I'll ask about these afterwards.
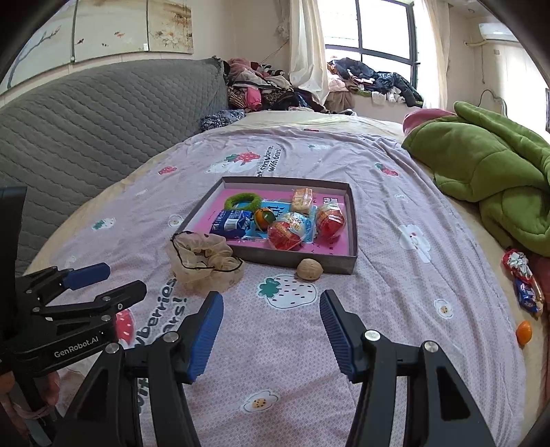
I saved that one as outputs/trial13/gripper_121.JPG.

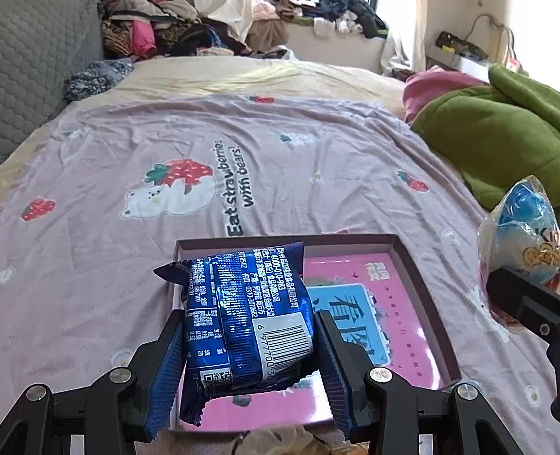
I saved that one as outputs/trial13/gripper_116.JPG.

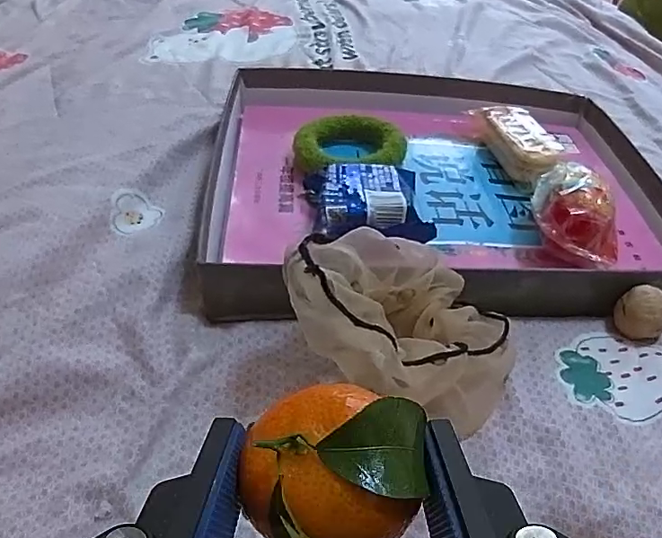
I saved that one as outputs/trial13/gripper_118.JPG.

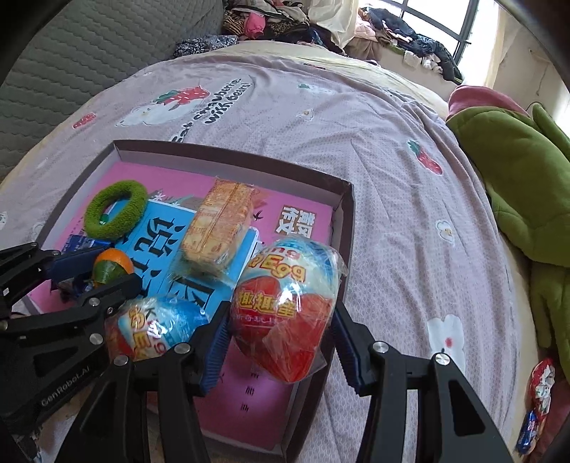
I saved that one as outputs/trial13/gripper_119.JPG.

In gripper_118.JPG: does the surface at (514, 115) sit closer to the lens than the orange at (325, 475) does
no
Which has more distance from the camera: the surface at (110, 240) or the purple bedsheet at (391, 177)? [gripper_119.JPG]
the purple bedsheet at (391, 177)
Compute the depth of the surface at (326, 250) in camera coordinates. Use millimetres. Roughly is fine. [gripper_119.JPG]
112 mm
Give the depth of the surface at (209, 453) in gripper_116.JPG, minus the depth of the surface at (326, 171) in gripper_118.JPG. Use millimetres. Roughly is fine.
-118 mm
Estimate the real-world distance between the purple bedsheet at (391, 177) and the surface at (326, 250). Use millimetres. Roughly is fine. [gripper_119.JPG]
194 mm
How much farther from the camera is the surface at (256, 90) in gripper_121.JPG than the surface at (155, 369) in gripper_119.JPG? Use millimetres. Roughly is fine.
1481 mm
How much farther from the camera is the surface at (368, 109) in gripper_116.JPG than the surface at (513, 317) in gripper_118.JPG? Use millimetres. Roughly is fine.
561 mm
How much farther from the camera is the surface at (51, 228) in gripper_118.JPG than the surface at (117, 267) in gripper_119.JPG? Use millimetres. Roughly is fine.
172 mm
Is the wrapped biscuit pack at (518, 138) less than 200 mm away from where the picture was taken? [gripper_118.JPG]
no
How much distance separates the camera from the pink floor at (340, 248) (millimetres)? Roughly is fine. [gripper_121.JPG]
325 mm
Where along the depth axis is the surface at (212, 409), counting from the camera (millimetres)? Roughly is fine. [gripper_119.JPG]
110 mm
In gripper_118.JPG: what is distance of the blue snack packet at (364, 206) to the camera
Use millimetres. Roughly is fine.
294 mm
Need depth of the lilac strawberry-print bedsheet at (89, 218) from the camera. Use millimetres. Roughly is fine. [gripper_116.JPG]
387 mm
